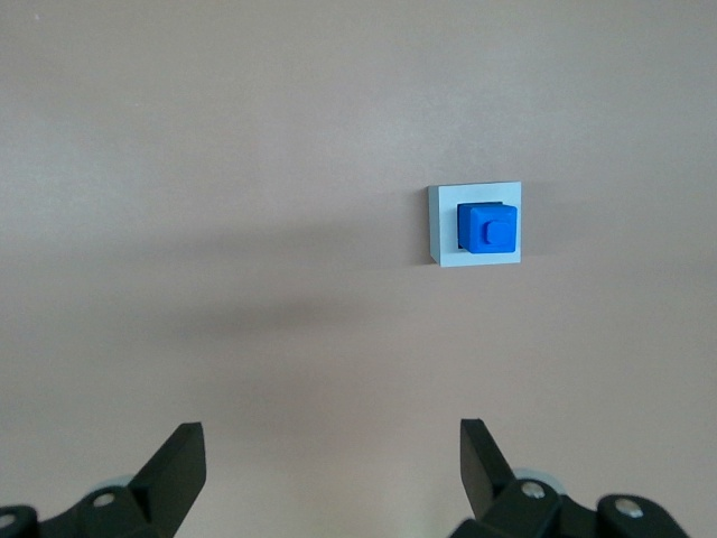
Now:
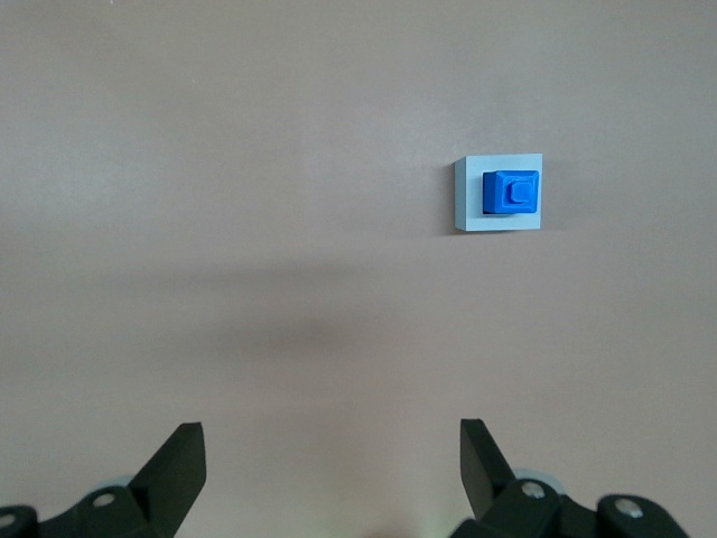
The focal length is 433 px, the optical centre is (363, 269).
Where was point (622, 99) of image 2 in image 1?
[606, 114]
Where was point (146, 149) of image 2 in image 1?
[88, 180]
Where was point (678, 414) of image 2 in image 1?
[665, 439]
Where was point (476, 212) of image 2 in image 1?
[451, 247]
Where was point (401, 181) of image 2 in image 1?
[370, 208]
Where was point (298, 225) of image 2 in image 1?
[260, 259]
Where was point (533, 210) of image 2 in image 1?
[512, 249]
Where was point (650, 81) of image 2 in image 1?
[635, 94]
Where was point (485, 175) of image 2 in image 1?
[460, 207]
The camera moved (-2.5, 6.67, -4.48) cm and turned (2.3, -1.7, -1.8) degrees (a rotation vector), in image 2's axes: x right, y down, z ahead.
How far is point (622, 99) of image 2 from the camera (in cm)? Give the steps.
Same point in image 1: (606, 114)
Lens distortion: small
Without the rotation = (606, 114) rotated by (-2.3, 1.7, 1.8) degrees = (624, 139)
Parallax in y = 139 - 99 = 40 px
Pixels from centre = 139 - 269 = -130 px
Depth = (focal length · move down - pixels from centre · move ahead) / parallax = (433 · 6.67 - (-130) · (-4.48)) / 40 = (2888.11 - 582.4) / 40 = 2305.71 / 40 = 57.6 cm
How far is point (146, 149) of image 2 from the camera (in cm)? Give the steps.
Same point in image 1: (88, 180)
Lens distortion: small
Without the rotation = (88, 180) rotated by (-2.3, 1.7, 1.8) degrees = (110, 191)
Parallax in y = 191 - 149 = 42 px
Pixels from centre = 191 - 269 = -78 px
Depth = (focal length · move down - pixels from centre · move ahead) / parallax = (433 · 6.67 - (-78) · (-4.48)) / 42 = (2888.11 - 349.44) / 42 = 2538.67 / 42 = 60.4 cm
